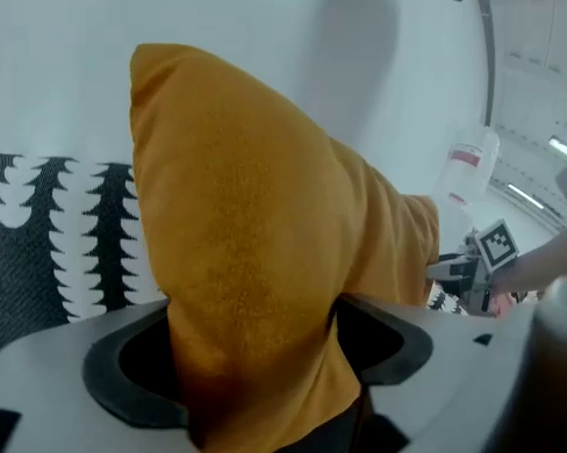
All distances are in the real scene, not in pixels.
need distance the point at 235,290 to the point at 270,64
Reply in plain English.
They're about 22.7 cm apart.
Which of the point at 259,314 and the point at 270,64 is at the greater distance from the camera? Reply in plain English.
That would be the point at 270,64.
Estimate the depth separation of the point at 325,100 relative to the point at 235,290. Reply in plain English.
Looks like 13.6 cm.
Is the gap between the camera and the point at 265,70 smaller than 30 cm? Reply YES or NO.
YES.
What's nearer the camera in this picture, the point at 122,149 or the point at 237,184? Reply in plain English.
The nearer one is the point at 237,184.
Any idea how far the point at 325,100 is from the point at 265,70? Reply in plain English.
That's roughly 9.8 cm.
